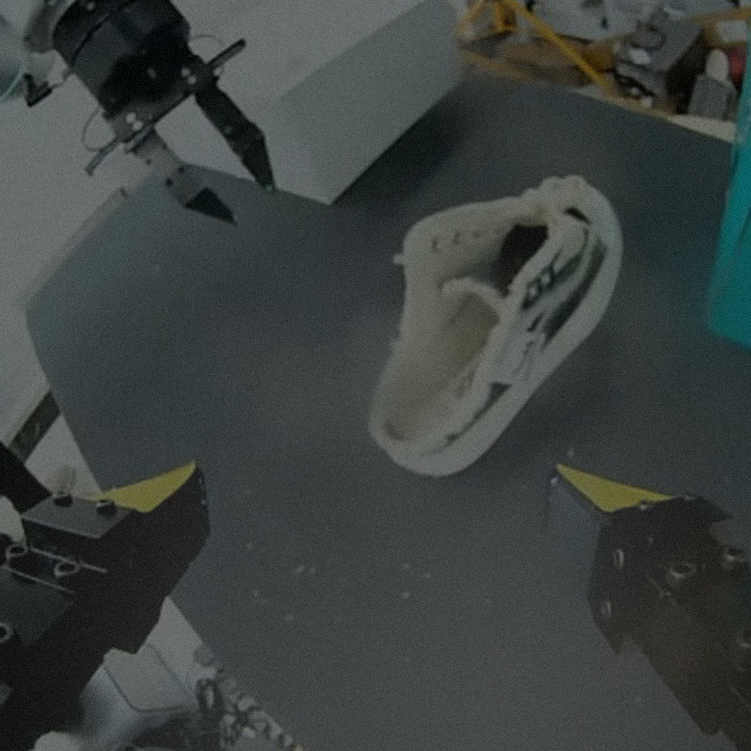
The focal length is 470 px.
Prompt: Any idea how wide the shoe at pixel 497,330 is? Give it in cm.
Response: The real width of the shoe at pixel 497,330 is roughly 12.8cm.

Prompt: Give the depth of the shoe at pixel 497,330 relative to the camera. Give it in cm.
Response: Measured from the camera, the shoe at pixel 497,330 is 26.1cm away.

